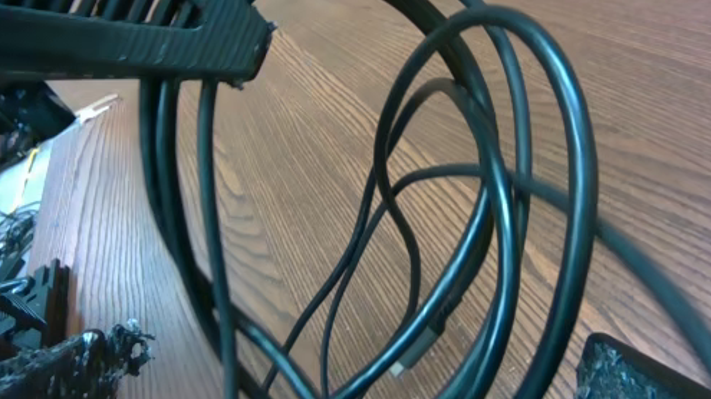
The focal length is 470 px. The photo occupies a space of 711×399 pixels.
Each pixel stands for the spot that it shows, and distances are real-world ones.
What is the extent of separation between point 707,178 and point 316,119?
0.36 m

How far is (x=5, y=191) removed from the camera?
2291 mm

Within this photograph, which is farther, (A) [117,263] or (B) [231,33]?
(A) [117,263]

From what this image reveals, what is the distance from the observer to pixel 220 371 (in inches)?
13.32

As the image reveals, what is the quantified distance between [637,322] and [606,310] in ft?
0.05

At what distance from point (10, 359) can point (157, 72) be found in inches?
13.80

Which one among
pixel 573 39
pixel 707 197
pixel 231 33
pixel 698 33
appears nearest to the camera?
pixel 231 33

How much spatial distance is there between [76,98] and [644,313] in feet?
2.80

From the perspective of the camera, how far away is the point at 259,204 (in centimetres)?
45.5

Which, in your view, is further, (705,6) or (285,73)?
(285,73)

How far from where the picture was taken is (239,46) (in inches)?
4.28

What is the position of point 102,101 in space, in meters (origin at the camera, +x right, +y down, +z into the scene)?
(-0.438, -0.171, 0.797)

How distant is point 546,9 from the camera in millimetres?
513

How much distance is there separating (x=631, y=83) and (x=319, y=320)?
32.0 centimetres

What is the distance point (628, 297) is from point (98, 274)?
465mm

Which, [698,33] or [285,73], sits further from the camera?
[285,73]

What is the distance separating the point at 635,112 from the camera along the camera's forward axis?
364mm

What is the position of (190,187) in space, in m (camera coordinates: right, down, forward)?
(-0.186, -0.014, 0.522)

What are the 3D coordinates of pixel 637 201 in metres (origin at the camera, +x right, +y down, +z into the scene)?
(0.188, 0.001, 0.311)

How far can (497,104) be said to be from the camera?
1.414 feet

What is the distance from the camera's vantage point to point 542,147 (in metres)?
0.37

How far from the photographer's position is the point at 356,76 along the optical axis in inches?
22.07

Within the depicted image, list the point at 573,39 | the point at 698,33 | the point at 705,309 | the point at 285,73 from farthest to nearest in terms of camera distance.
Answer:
the point at 285,73
the point at 573,39
the point at 698,33
the point at 705,309
